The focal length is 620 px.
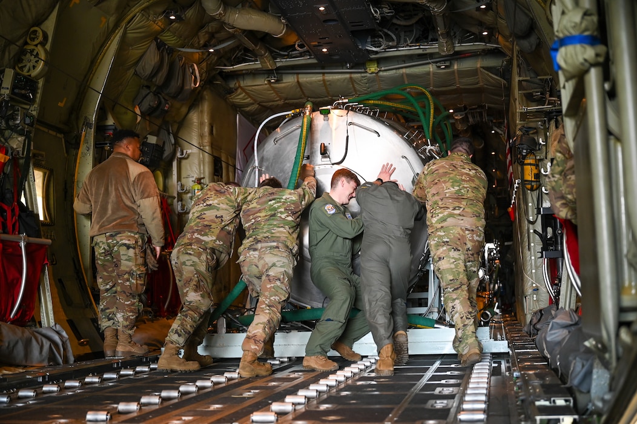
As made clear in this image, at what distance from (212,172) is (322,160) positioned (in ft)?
8.05

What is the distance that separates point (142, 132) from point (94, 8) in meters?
1.65

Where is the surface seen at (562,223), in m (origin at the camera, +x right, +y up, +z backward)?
(1.51, -0.07, -3.82)

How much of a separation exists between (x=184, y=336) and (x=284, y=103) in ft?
15.3

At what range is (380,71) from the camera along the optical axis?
752cm

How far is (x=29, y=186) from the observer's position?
16.5 ft

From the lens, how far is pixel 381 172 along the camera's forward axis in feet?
18.1

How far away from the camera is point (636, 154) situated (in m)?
1.71

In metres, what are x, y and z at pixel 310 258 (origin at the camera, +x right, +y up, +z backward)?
(-0.07, -0.42, -5.52)

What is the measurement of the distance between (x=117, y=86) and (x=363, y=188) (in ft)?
9.61

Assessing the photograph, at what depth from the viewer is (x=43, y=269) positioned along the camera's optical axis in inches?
197

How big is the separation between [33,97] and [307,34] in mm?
2807

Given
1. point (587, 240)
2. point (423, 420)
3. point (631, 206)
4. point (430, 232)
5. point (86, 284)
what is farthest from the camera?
point (86, 284)

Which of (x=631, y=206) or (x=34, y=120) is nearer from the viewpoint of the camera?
(x=631, y=206)

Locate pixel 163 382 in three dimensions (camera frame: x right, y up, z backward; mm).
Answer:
(-989, -1085, -3930)

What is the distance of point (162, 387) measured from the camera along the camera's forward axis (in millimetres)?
3709

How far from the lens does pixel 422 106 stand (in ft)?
23.7

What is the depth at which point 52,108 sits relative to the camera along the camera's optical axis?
18.2ft

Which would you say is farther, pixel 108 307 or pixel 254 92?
pixel 254 92

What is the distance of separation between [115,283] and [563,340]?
3727 mm

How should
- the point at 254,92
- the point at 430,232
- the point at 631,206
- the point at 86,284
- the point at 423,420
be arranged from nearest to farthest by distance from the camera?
the point at 631,206
the point at 423,420
the point at 430,232
the point at 86,284
the point at 254,92

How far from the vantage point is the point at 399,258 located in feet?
15.7
